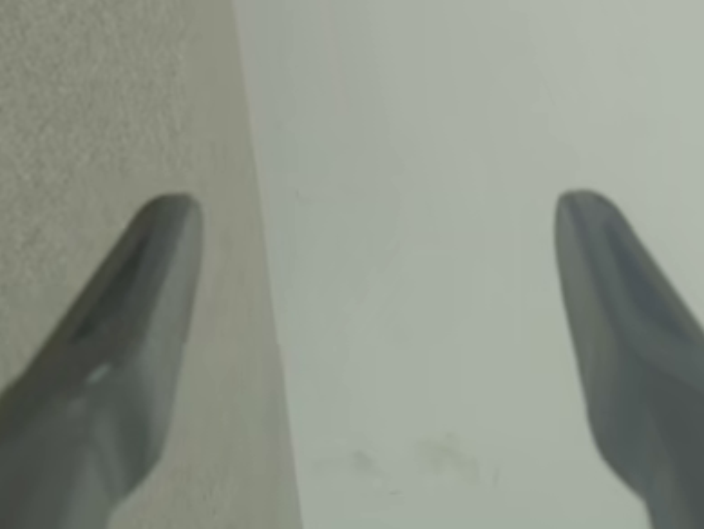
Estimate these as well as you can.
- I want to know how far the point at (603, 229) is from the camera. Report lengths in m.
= 0.094
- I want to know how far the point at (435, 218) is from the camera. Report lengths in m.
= 0.761
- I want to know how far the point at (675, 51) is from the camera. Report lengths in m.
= 0.624
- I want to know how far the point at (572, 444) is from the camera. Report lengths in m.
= 0.925
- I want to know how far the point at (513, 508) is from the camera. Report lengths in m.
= 1.010
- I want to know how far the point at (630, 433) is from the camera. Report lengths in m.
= 0.081
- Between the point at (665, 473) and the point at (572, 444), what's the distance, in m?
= 0.890
